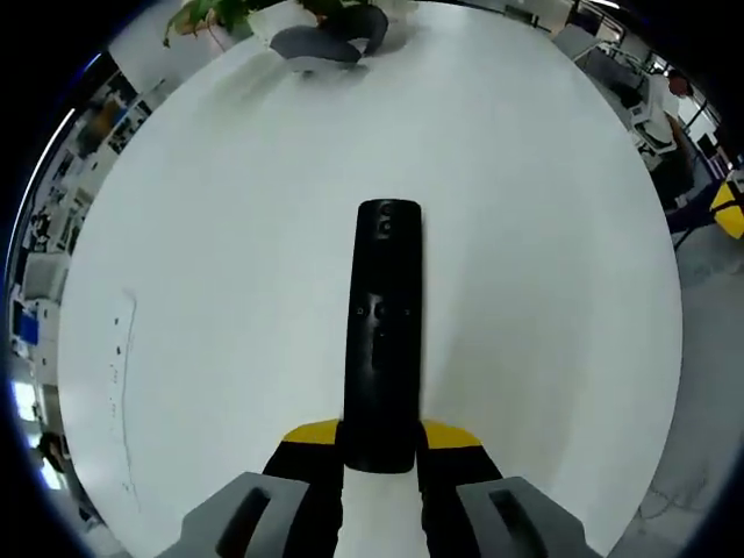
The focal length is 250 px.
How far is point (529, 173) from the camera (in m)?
0.157
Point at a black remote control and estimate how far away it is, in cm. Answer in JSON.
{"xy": [378, 430], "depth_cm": 10.2}
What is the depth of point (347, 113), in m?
0.179
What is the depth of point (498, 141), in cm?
16.5
